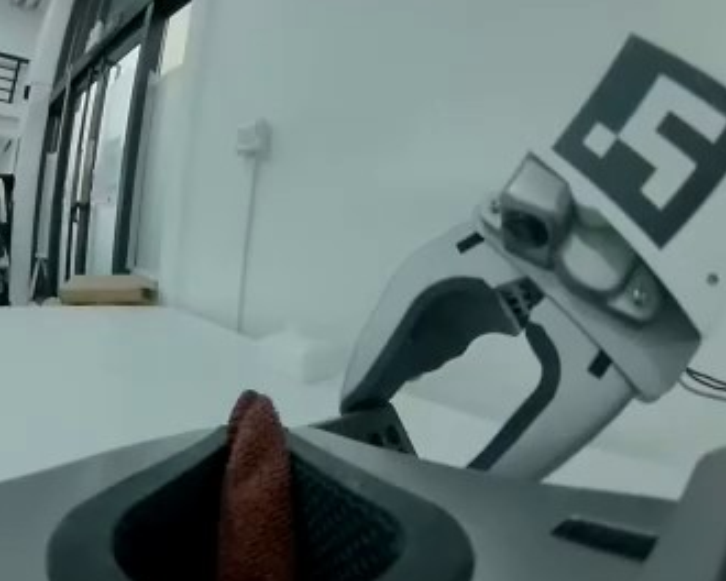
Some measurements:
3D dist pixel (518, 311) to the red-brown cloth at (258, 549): 13.9 cm
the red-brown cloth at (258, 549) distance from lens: 6.8 cm
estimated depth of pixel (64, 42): 218.4 cm
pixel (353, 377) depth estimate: 16.8 cm
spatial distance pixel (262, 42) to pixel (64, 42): 401.7 cm
